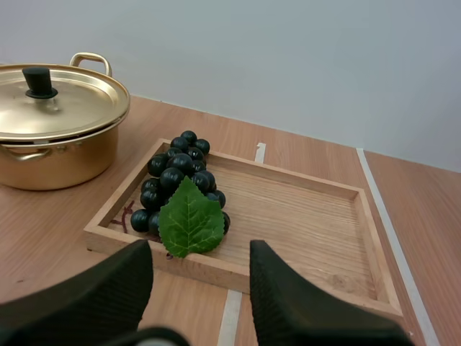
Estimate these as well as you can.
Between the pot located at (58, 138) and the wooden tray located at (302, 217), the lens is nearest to the pot.
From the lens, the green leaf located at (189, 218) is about 22.1 cm away.
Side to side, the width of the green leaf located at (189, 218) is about 5.4 cm.
